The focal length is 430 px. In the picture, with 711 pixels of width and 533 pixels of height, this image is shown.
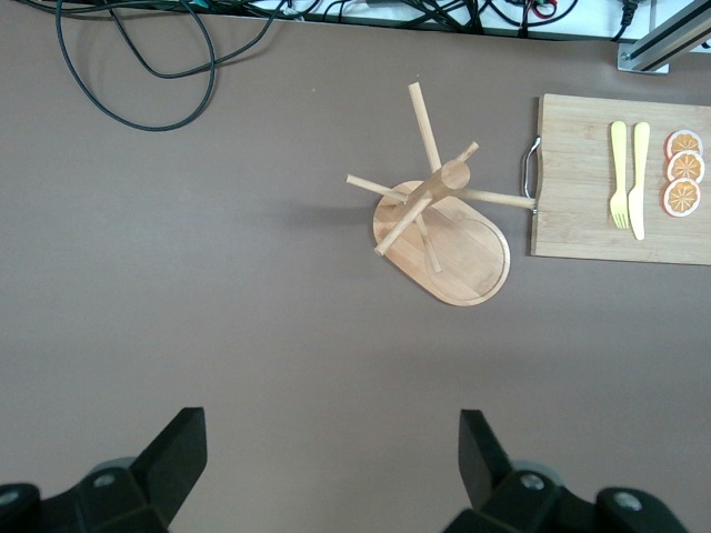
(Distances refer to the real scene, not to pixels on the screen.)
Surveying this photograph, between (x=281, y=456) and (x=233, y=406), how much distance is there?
0.336ft

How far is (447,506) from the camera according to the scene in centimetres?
64.9

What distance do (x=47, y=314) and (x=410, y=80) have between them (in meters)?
0.627

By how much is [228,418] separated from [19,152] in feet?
1.577

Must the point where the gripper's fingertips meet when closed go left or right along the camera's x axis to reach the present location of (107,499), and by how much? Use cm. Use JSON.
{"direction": "left", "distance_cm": 4.7}

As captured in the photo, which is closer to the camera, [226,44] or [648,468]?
[226,44]

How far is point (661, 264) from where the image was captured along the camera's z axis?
2.176ft

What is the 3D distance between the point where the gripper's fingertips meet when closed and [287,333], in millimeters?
477

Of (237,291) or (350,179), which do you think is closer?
(350,179)

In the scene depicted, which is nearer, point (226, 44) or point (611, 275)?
point (226, 44)

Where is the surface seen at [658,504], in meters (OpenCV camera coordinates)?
(0.067, 0.052, 0.096)

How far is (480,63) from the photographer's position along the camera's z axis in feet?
2.108

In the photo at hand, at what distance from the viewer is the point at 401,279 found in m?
0.640

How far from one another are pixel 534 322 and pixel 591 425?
7.32 inches

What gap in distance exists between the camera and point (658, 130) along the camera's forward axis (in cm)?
64.2

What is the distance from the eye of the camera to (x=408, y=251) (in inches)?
24.75

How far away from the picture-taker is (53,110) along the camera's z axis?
607 millimetres

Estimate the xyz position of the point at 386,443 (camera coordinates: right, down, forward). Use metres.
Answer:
(0.040, 0.258, 0.642)

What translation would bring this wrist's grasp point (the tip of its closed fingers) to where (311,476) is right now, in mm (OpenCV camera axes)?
(-60, 243, 472)

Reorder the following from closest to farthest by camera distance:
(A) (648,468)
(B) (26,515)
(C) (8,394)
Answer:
(B) (26,515) → (C) (8,394) → (A) (648,468)

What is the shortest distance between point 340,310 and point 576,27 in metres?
0.562

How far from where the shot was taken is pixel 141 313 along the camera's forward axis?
0.618 m

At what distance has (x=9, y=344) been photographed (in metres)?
0.608

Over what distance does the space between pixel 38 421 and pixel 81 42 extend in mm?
544

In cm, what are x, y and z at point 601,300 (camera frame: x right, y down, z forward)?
(37.3, 4.5, 65.9)

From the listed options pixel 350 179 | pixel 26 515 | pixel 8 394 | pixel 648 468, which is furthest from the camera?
pixel 648 468

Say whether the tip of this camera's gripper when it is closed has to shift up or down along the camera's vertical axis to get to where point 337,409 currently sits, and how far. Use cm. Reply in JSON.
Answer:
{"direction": "down", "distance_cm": 14.2}
